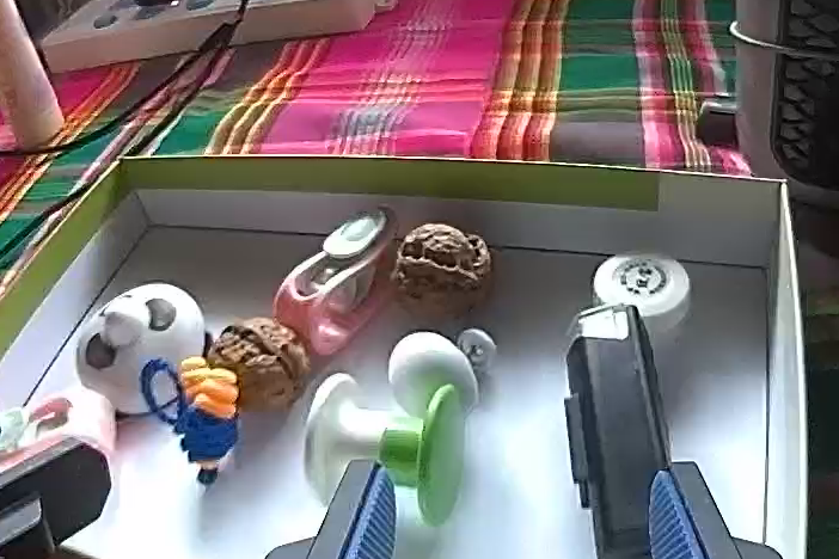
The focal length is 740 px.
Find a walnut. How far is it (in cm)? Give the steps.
Pixel: (445, 268)
Endpoints: (397, 255), (487, 291)
Span in the image = √((487 - 397)² + (291 - 255)²) = 97 px
True span ≈ 2.8 cm
Depth = focal length · true span / span in the image = 740 · 2.8 / 97 = 21.4 cm
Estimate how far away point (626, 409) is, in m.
0.16
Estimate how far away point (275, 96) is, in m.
0.34
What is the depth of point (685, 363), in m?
0.20
